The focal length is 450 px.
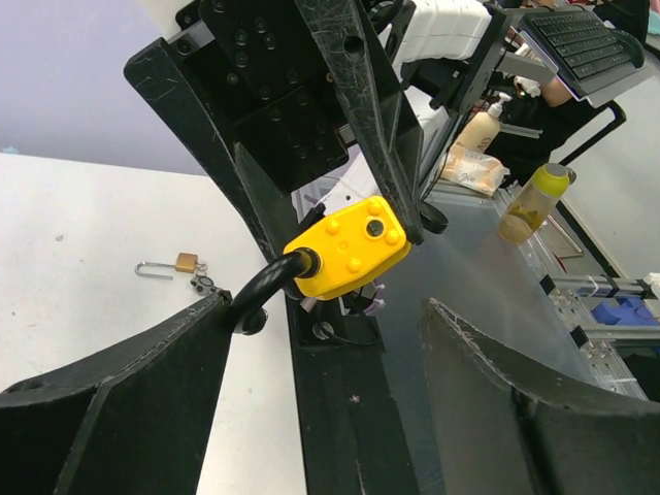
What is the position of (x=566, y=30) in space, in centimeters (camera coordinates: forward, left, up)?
(68.6, -36.9, 33.8)

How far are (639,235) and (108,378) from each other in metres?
2.696

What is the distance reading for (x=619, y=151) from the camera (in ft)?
7.732

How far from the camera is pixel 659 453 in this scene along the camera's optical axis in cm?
4.0

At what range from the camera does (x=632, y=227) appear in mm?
2272

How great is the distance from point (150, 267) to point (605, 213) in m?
2.531

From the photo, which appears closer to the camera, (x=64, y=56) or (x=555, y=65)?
(x=555, y=65)

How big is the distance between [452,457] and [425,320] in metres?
0.043

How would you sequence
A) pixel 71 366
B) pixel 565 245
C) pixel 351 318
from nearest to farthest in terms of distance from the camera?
pixel 71 366 → pixel 351 318 → pixel 565 245

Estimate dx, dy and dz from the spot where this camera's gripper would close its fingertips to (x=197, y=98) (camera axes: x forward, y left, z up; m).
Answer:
(0.041, 0.054, 0.082)

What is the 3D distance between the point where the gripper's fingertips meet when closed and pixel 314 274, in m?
0.016

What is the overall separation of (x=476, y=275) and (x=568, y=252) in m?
1.933

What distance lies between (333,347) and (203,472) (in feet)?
0.754

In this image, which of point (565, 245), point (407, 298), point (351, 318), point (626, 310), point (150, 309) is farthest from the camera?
point (565, 245)

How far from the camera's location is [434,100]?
52.4 cm

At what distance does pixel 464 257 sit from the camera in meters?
0.855

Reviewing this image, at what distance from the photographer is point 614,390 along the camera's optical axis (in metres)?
0.709

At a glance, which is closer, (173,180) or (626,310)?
(173,180)

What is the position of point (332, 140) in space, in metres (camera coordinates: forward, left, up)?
(0.230, -0.001, 0.055)

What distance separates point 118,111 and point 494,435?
82.5 cm

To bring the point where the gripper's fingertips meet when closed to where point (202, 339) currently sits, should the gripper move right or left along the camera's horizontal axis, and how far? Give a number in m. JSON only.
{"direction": "left", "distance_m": 0.032}

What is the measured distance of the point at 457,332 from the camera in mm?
105

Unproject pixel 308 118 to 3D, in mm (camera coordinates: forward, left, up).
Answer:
(220, 10, 63)

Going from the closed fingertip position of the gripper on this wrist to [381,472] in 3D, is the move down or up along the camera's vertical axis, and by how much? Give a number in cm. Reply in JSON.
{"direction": "down", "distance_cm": 24.6}

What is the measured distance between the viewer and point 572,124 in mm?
1565

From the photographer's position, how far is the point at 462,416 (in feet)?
0.303

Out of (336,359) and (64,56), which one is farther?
(64,56)
